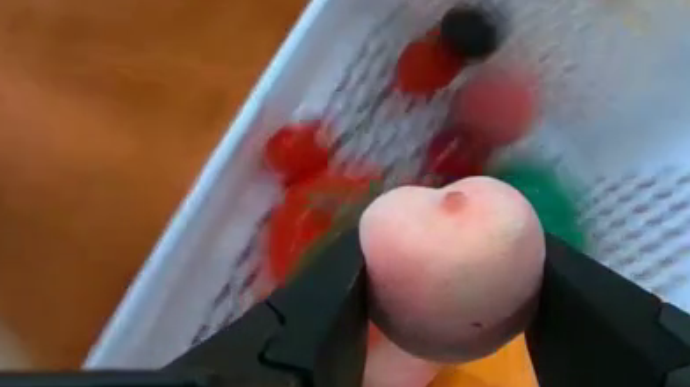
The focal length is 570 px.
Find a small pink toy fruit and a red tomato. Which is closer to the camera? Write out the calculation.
Small pink toy fruit: at (451, 240), depth ≈ 9.2 cm
Red tomato: at (298, 153), depth ≈ 19.8 cm
Depths: 9.2 < 19.8
Closer to the camera: small pink toy fruit
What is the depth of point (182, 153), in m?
0.199
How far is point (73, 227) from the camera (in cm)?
16.8
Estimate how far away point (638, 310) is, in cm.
7.2
